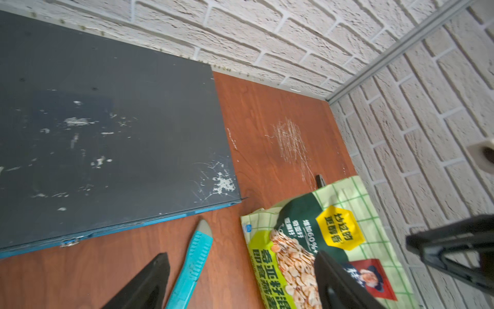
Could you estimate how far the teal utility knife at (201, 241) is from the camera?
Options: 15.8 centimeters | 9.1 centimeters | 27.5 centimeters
27.5 centimeters
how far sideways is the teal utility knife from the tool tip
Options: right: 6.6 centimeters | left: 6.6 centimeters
left: 6.6 centimeters
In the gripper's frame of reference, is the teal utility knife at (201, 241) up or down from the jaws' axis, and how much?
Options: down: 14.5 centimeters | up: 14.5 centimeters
down: 14.5 centimeters
